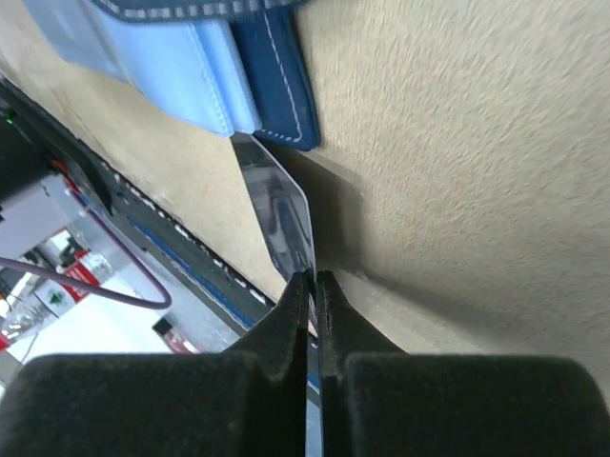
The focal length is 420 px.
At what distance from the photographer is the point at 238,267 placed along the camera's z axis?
250 millimetres

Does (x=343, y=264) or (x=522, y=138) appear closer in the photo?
(x=522, y=138)

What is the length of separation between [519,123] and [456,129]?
0.013m

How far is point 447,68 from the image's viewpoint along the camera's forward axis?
0.072 metres

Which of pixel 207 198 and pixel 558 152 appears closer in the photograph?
pixel 558 152

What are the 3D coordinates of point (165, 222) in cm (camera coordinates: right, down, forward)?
(-9.9, -0.4, 29.7)

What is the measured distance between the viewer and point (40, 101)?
33.6cm

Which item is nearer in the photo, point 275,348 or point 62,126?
point 275,348

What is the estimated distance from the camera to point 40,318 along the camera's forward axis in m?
0.745

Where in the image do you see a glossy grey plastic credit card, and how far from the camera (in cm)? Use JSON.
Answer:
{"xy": [283, 214], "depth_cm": 14.2}

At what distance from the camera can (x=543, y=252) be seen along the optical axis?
3.28 inches

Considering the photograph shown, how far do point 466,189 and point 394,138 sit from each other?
1.9cm

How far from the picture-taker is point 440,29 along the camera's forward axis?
0.069 meters

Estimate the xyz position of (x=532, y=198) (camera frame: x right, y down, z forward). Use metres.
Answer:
(0.043, -0.006, 0.077)

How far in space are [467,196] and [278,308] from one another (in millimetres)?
52

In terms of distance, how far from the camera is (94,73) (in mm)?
206

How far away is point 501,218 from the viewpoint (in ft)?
0.280
